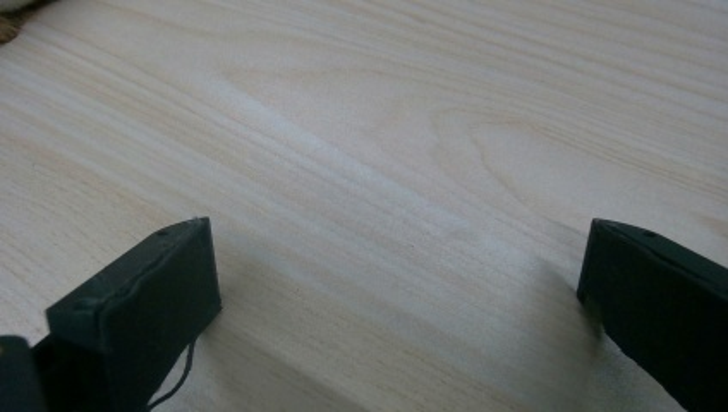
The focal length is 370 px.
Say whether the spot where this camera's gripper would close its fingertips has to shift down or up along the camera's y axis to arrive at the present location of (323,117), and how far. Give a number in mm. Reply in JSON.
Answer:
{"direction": "up", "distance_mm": 36}

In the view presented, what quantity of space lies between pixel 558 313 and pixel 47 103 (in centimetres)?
17.3

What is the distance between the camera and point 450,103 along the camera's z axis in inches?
4.94

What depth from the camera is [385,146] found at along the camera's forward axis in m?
0.118

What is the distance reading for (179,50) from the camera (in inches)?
5.41

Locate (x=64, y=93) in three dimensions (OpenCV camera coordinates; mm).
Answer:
(-104, -39, 129)

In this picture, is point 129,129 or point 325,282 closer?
point 325,282

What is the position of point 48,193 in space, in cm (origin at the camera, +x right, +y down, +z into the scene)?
(-9.5, -0.4, 11.1)

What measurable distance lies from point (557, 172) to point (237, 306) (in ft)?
0.329

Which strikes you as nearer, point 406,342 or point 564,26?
point 406,342

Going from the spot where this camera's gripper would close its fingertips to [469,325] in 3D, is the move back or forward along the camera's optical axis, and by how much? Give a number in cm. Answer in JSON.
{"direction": "back", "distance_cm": 1.8}

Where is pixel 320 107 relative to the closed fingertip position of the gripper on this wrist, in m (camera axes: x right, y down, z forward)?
(-0.023, -0.040, 0.013)

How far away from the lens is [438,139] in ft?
0.391

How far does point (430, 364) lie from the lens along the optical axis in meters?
0.090

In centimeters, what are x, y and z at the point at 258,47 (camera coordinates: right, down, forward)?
(-3.9, -5.9, 13.8)

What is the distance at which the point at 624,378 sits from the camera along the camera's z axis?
89 mm

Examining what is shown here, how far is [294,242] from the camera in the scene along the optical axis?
104 millimetres

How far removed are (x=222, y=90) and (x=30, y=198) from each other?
0.216 feet

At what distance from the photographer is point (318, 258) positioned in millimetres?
102

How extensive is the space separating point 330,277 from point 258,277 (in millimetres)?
19

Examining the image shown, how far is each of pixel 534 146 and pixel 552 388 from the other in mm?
70

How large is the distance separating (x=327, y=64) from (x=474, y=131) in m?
0.057

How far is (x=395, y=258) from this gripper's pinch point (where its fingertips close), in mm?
13

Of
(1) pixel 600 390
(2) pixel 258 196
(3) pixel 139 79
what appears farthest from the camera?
(3) pixel 139 79

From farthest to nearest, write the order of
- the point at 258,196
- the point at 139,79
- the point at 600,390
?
1. the point at 139,79
2. the point at 258,196
3. the point at 600,390

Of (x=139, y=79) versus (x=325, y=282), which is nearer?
(x=325, y=282)

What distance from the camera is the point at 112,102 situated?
12.7 cm
